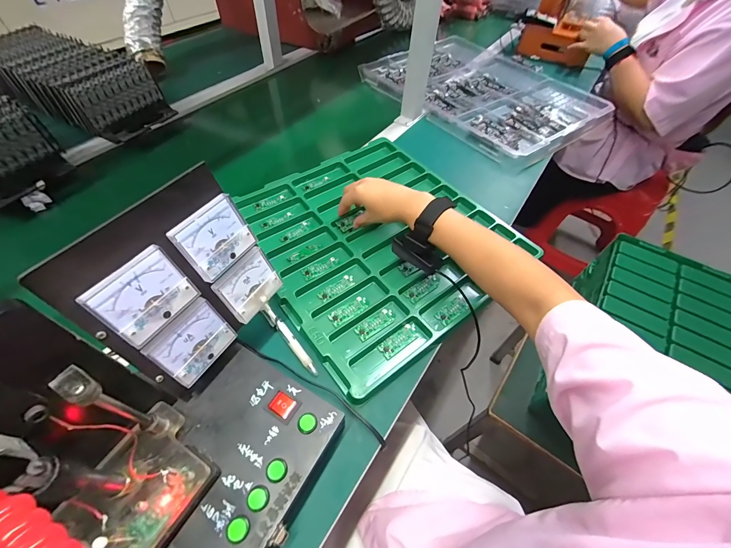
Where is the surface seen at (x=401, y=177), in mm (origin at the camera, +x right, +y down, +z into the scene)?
(74, -199, 663)

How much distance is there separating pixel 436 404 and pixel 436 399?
0.051 ft

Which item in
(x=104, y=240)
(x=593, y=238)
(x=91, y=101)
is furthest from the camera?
(x=593, y=238)

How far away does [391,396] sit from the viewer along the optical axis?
381 millimetres

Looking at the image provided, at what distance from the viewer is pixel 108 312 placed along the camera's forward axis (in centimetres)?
24.2

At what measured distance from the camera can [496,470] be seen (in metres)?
0.876

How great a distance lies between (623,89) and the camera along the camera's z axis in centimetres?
90.9

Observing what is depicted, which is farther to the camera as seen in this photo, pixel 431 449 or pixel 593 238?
pixel 593 238

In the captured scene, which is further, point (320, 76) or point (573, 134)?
point (320, 76)

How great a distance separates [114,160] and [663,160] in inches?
58.64

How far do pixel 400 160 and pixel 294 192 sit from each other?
231 mm

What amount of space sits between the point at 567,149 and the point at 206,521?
1260 mm

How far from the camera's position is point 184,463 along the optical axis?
10.80 inches

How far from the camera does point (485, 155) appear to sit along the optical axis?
0.681 metres

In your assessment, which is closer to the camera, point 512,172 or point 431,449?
point 431,449

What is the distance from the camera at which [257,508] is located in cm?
27.0

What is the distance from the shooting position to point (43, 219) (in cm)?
56.6

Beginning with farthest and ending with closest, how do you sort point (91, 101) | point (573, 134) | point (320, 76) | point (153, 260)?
point (320, 76), point (573, 134), point (91, 101), point (153, 260)

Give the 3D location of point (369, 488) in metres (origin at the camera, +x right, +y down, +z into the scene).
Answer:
(0.006, 0.341, 0.510)

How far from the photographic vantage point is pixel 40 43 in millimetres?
684

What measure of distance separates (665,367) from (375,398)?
26.3cm

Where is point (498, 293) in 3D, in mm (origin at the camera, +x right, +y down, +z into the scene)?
(156, 23, 376)

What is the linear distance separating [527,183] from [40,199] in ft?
2.873
